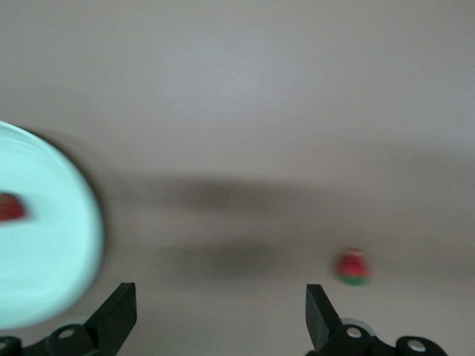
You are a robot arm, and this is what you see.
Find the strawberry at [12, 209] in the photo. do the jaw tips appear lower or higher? Lower.
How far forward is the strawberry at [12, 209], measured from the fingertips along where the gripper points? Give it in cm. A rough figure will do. 10 cm.
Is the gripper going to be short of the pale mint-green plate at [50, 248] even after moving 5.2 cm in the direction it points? Yes.
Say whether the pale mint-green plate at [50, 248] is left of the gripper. Yes.
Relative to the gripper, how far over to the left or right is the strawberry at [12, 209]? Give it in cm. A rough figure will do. Left by 20 cm.
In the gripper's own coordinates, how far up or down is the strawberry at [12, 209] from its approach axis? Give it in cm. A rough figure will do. Up by 3 cm.
